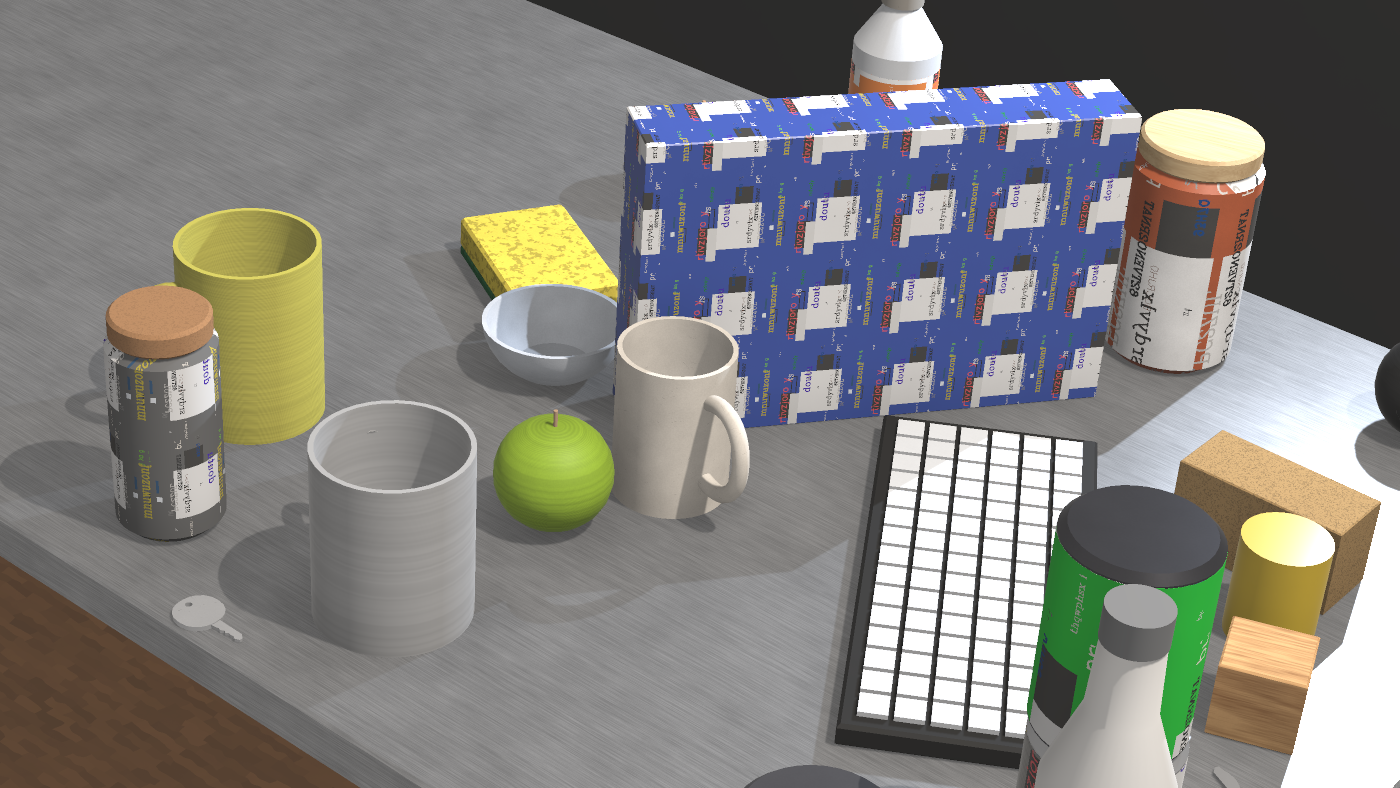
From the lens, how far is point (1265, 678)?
131.2 cm

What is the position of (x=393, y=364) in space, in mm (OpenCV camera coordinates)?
(-191, -18, 1601)

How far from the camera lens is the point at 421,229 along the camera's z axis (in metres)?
1.750

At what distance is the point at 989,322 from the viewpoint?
5.137ft

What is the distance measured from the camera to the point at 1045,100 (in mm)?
1522

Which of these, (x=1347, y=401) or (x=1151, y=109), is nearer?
(x=1347, y=401)

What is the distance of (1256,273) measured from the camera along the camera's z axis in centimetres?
192.2

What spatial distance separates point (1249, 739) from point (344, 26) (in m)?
1.004

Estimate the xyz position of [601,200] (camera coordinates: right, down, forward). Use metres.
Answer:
(-0.069, -0.136, 1.800)

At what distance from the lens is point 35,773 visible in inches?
97.46

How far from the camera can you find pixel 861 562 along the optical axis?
1.432m

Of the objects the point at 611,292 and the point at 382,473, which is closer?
the point at 382,473

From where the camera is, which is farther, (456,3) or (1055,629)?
(456,3)

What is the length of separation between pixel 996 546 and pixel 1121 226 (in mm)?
233

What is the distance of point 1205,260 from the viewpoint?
1.597 m

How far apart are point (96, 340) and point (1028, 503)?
23.13 inches

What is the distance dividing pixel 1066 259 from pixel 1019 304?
0.039 m
